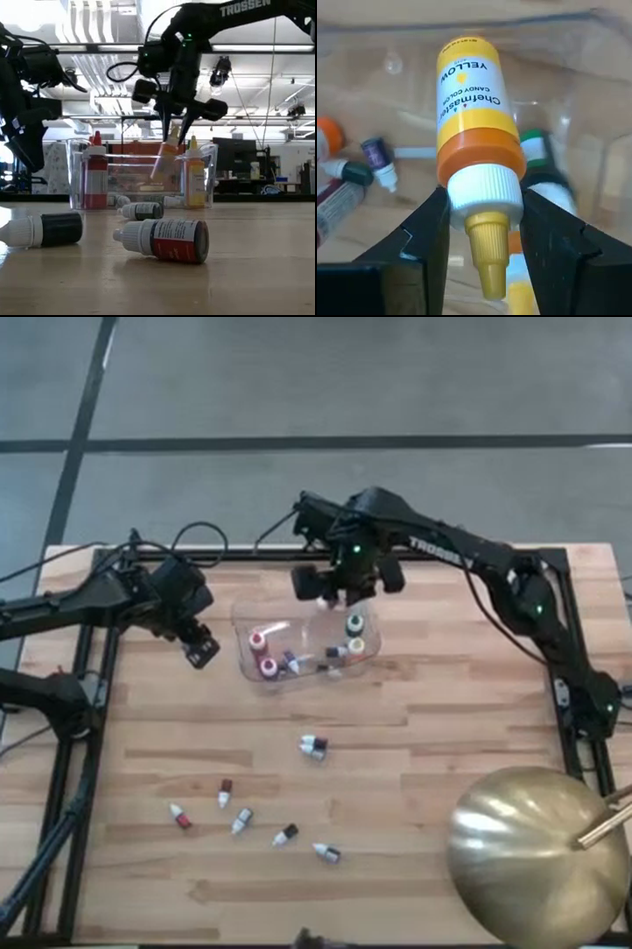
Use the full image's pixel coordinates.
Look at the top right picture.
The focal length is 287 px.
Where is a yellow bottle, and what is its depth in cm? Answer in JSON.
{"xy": [468, 83], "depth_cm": 11.9}
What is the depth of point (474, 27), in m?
0.201
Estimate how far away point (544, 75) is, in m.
0.204
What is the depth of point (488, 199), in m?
0.091
